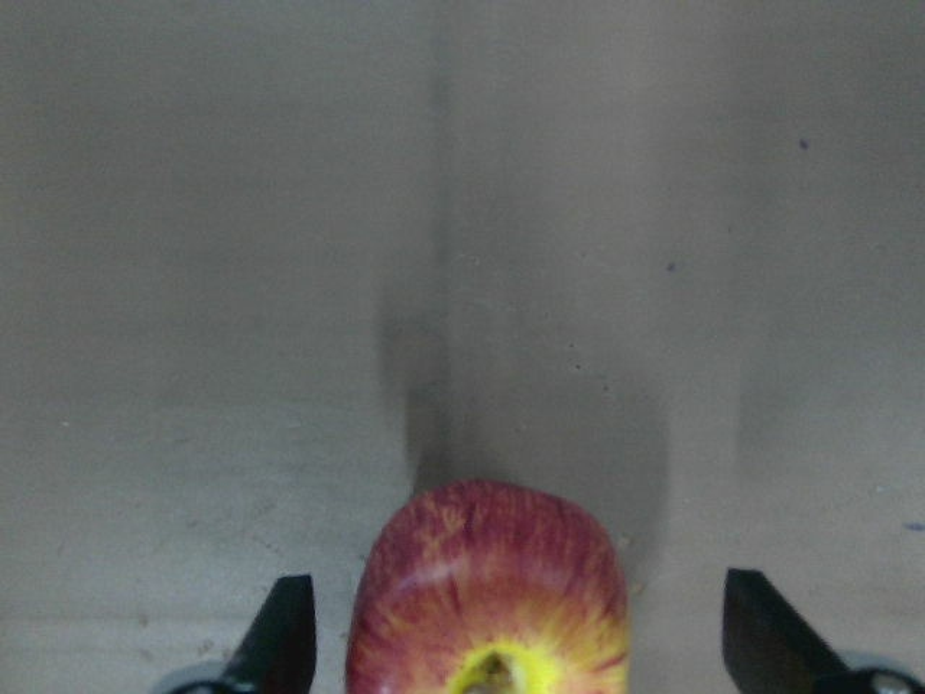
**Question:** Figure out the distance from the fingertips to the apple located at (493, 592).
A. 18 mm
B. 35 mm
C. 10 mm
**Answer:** B.

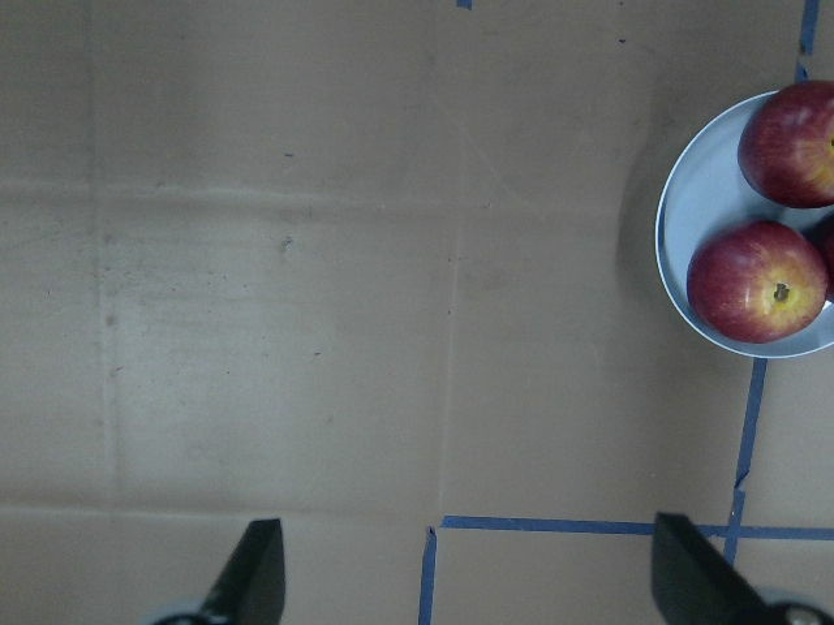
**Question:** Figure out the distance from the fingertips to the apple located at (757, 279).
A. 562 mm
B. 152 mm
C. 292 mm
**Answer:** C.

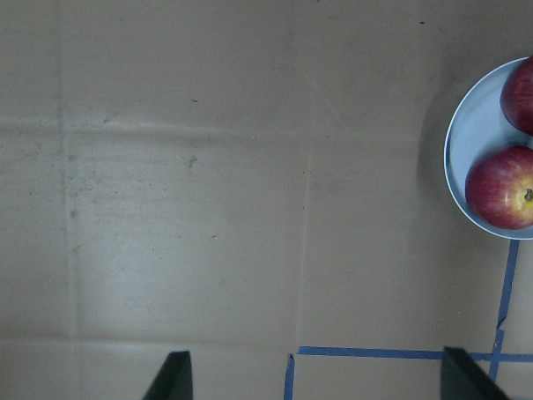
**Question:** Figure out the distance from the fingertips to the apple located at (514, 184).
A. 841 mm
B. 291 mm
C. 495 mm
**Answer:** B.

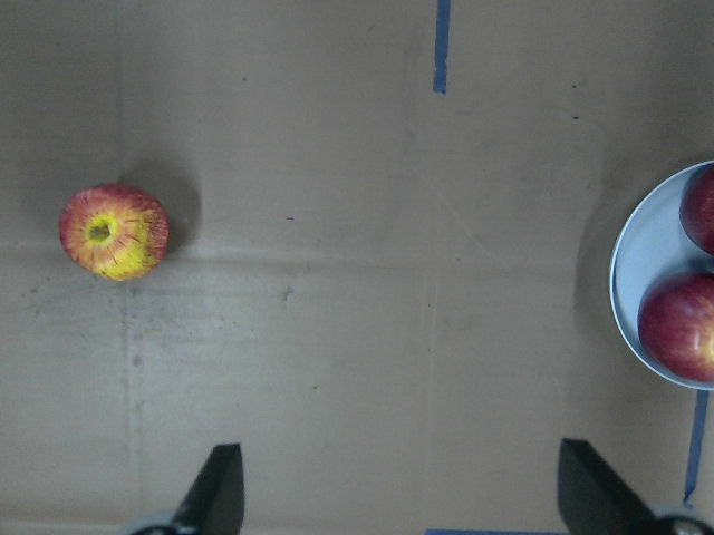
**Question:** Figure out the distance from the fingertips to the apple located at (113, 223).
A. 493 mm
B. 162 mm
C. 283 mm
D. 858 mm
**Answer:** C.

